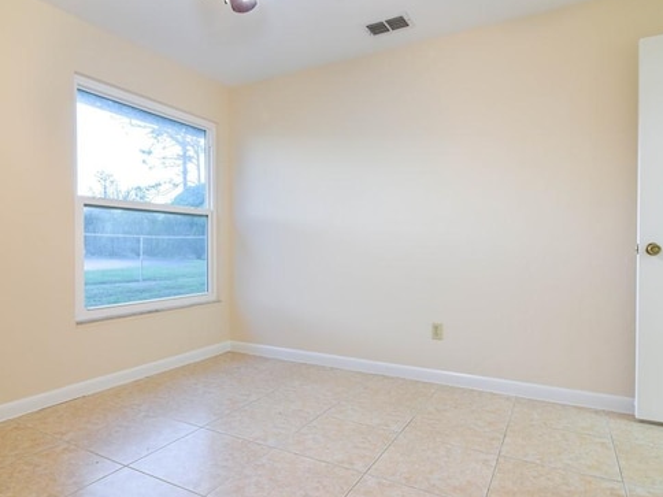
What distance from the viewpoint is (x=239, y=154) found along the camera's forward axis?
3.86 metres

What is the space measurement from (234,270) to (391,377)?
176 centimetres

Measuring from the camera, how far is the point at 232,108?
3.90 metres

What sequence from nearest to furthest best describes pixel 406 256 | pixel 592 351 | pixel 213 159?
pixel 592 351 < pixel 406 256 < pixel 213 159

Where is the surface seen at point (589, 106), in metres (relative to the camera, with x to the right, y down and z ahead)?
(1.57, -0.87, 2.64)

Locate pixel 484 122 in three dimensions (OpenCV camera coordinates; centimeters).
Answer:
(104, -86, 290)

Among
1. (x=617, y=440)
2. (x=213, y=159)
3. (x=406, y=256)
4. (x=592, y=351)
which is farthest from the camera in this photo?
(x=213, y=159)

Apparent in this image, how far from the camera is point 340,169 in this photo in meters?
3.39

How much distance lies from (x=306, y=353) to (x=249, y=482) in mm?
1841

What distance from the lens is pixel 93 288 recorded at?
2.76 m

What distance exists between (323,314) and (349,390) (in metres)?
0.78

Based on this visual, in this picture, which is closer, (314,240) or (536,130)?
(536,130)

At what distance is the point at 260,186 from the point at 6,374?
235 cm

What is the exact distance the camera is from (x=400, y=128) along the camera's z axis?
3154 mm

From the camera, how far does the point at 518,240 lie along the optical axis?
281cm

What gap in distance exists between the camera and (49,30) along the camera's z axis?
2.49 metres

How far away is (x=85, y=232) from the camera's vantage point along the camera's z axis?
270 cm

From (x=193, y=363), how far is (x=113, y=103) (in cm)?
215

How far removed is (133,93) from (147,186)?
0.69 m

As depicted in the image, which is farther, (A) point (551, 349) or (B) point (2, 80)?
(A) point (551, 349)

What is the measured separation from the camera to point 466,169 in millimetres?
2947

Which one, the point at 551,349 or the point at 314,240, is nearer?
the point at 551,349

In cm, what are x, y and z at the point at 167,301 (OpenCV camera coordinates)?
(-137, 45, 331)
